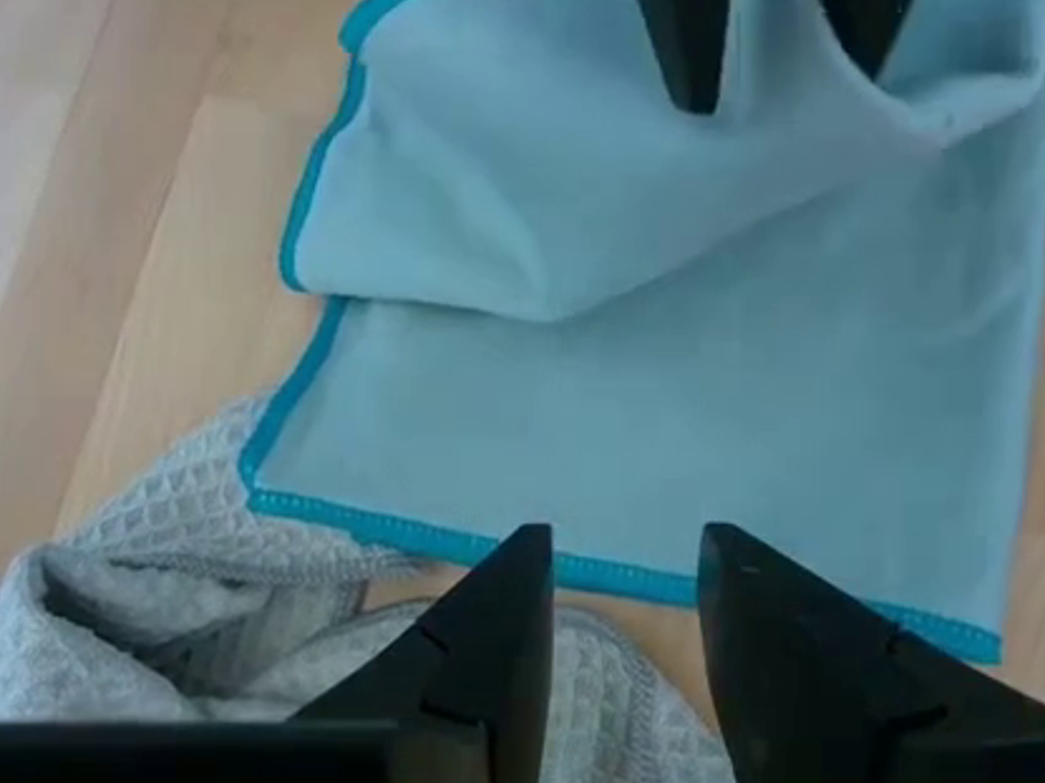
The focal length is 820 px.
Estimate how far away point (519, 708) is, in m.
0.080
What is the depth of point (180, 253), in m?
0.252
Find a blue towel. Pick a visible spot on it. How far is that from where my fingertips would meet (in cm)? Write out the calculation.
Where the fingertips would meet: at (621, 576), depth ≈ 11.0 cm
Blue towel: at (681, 315), depth ≈ 21.6 cm
Forward = object depth - fingertip depth = 21.6 - 11.0 = 10.6 cm
Right of the fingertips ≈ 2.6 cm
Down from the fingertips ≈ -5.0 cm
Distance = √(forward² + right² + down²) = √(10.6² + 2.6² + (-5.0)²) = 12.0 cm
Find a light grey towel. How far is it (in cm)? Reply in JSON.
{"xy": [172, 618], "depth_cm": 20.2}
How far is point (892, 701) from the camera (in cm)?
6.2
